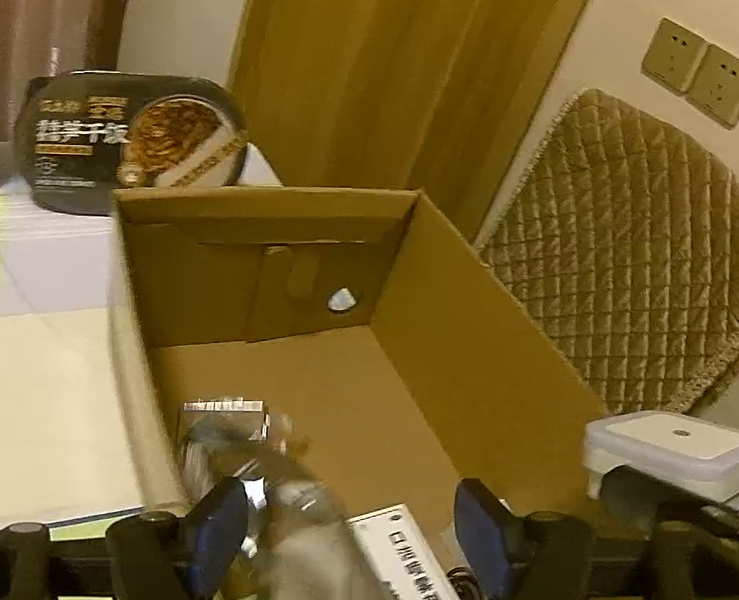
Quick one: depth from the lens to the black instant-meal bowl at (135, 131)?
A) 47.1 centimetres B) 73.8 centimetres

A

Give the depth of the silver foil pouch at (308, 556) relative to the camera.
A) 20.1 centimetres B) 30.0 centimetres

A

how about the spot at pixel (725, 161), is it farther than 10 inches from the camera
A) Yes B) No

A

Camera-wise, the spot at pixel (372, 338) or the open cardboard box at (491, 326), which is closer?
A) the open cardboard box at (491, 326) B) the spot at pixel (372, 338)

A

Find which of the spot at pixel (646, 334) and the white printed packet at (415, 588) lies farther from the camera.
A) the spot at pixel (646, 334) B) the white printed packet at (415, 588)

A

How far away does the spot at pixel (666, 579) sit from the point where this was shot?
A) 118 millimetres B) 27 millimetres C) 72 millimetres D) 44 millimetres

C

